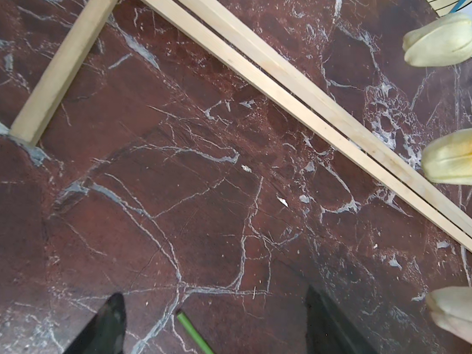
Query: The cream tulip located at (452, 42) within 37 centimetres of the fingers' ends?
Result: Yes.
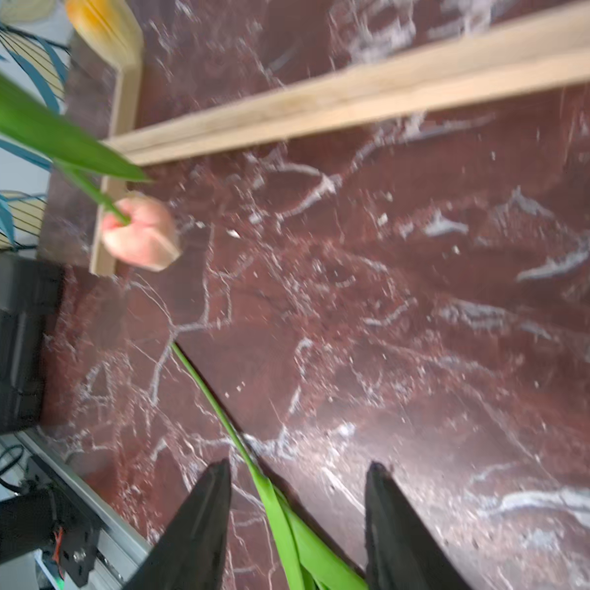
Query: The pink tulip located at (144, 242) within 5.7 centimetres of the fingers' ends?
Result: No.
